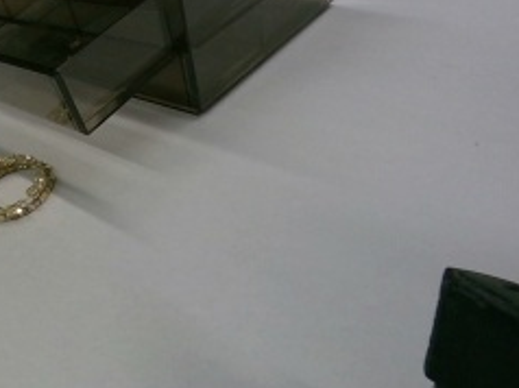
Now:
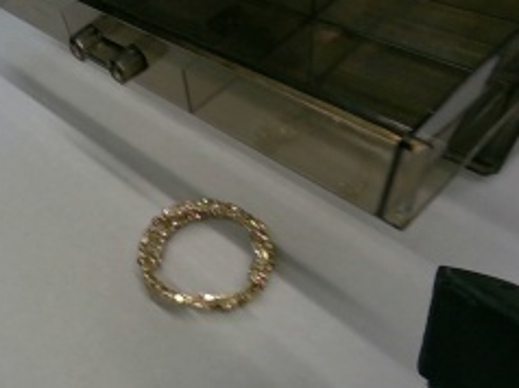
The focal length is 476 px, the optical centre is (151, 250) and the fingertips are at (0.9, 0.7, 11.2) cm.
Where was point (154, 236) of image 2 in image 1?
out of view
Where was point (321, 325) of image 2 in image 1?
[73, 216]
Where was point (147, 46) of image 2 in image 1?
out of view
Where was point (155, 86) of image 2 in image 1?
out of view
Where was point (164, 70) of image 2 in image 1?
out of view
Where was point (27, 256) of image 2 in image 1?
out of view
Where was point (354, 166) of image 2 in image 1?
[51, 100]
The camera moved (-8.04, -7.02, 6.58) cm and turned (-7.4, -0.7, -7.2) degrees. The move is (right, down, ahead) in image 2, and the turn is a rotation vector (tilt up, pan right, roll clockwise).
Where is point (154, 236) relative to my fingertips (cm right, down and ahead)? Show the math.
In image 1: out of view, so can't triangulate
Depth ≈ 17.4 cm
Right of the camera = (x - centre x) · depth / focal length = (154 - 151) · 17.4 / 476 = 0.1 cm
Down from the camera = (y - centre y) · depth / focal length = (236 - 250) · 17.4 / 476 = -0.5 cm
Offset = (right, down, depth) - fingertips = (0.1, -0.5, 17.4) - (0.9, 0.7, 11.2) = (-0.8, -1.2, 6.2) cm
Between the fingers? no
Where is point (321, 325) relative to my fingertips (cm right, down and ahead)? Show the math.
In image 1: (73, 216)
Lens distortion: small
Corrected for the turn = (73, 216) rotated by (7.4, 0.7, 7.2) degrees = (86, 144)
Parallax in x = 86 - 321 = -235 px
Pixels from centre = 86 - 151 = -65 px
Depth = (focal length · move right - pixels from centre · move ahead) / parallax = (476 · (-8.04) - (-65) · 6.58) / (-235) = (-3827.04 - (-427.7)) / (-235) = -3399.34 / (-235) = 14.5 cm
Right of the camera = (x - centre x) · depth / focal length = (321 - 151) · 14.5 / 476 = 5.2 cm
Down from the camera = (y - centre y) · depth / focal length = (325 - 250) · 14.5 / 476 = 2.3 cm
Offset = (right, down, depth) - fingertips = (5.2, 2.3, 14.5) - (0.9, 0.7, 11.2) = (4.3, 1.6, 3.3) cm
Between the fingers? no
